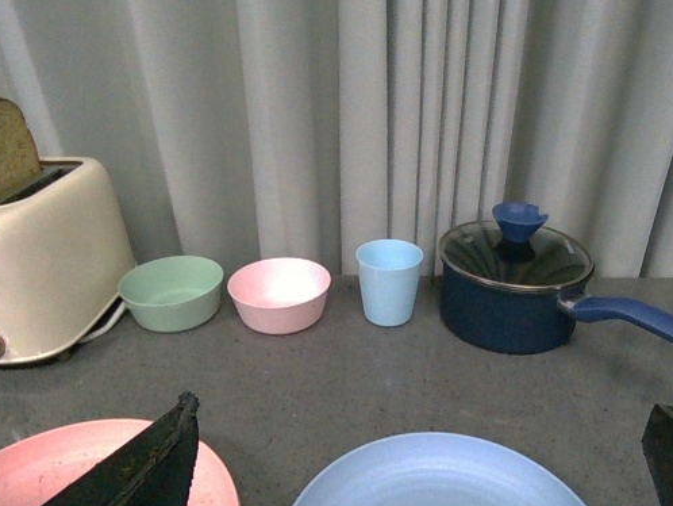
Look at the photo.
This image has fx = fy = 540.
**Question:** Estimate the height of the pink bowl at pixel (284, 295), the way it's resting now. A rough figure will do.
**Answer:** ~4 cm.

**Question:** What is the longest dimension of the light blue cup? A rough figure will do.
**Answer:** ~10 cm.

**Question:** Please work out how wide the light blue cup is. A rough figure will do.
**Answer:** ~6 cm.

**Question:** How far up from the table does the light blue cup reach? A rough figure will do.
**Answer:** ~8 cm.

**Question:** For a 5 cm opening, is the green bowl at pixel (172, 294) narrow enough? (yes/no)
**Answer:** No.

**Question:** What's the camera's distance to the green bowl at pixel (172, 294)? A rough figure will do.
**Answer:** ~66 cm.

